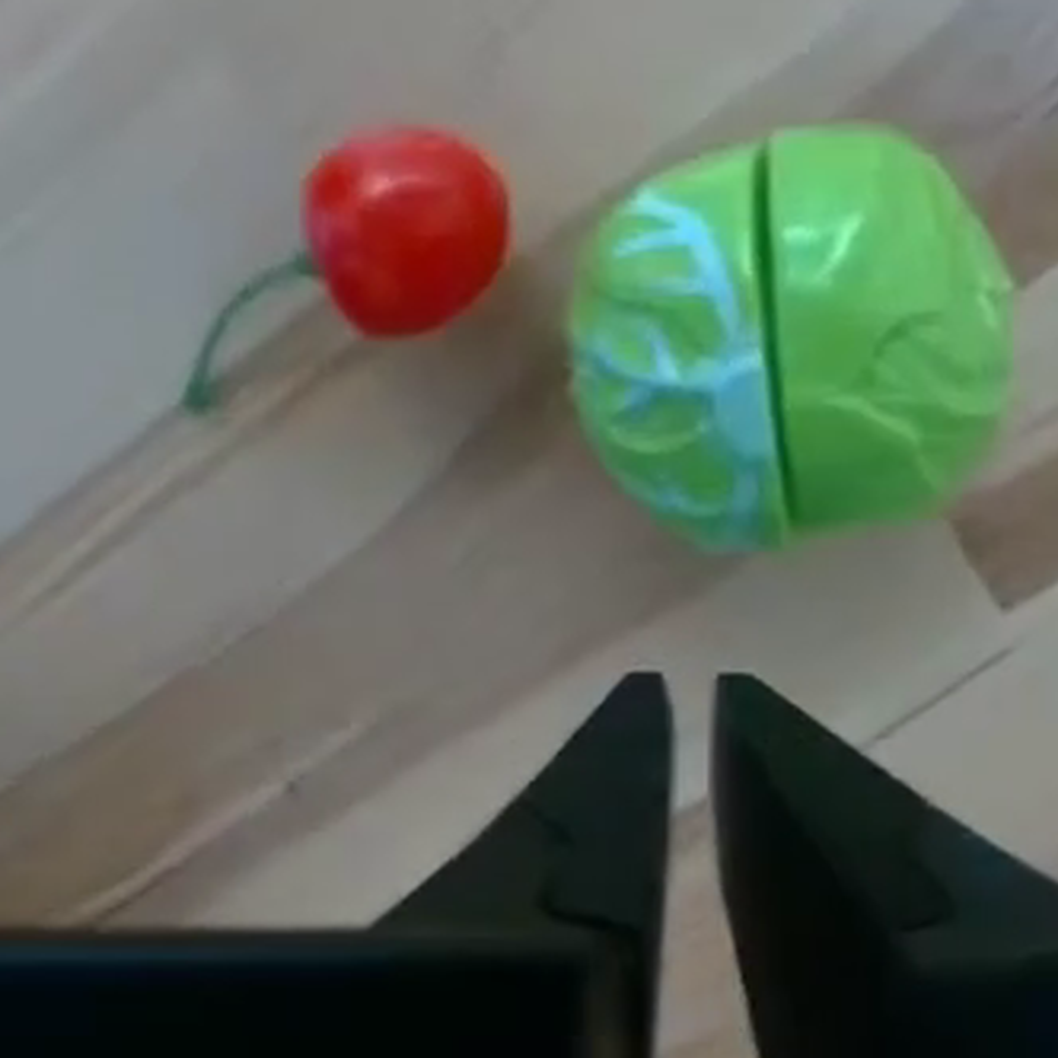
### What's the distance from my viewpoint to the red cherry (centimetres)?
12.3

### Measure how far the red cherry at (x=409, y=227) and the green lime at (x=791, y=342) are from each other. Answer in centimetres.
4.8

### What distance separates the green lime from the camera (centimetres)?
10.9

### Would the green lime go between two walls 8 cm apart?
yep

